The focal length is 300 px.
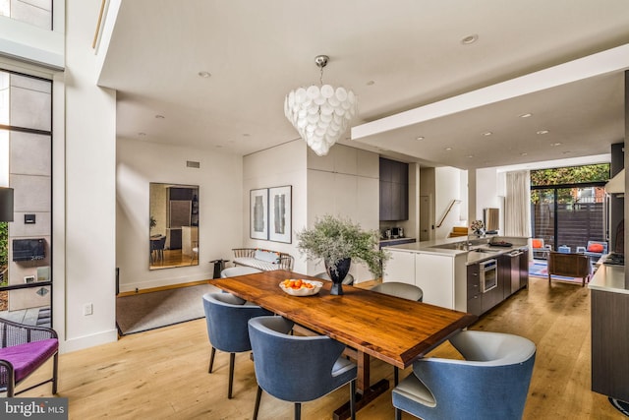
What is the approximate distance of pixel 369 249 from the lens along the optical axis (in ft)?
7.57

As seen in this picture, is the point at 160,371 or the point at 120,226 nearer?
the point at 160,371

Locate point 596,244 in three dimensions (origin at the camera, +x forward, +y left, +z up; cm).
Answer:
(784, -748, -91)

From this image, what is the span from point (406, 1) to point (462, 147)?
2988mm

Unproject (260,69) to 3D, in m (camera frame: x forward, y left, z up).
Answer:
(2.79, 0.51, 1.33)

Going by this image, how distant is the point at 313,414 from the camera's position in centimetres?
211

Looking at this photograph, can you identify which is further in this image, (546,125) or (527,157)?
(527,157)

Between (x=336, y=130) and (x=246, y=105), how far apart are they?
181 centimetres

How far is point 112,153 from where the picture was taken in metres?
3.33

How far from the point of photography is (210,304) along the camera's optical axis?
227 centimetres

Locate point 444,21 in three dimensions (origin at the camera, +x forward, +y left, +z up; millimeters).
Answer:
(2070, -913, 1323)

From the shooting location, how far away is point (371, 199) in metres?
6.34

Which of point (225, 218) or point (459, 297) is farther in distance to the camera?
point (225, 218)

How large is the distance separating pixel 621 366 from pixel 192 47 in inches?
166

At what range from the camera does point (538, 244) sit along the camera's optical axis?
28.5 ft

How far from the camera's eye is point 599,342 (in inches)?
92.6

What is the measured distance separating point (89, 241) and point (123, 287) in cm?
255

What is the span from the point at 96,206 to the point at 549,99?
4596mm

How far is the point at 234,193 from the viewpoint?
22.1 ft

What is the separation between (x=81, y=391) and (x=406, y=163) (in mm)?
7325

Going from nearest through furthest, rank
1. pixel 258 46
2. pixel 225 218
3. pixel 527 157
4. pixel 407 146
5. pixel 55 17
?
1. pixel 258 46
2. pixel 55 17
3. pixel 407 146
4. pixel 527 157
5. pixel 225 218

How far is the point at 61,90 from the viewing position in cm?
304

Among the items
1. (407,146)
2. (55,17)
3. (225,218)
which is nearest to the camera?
(55,17)
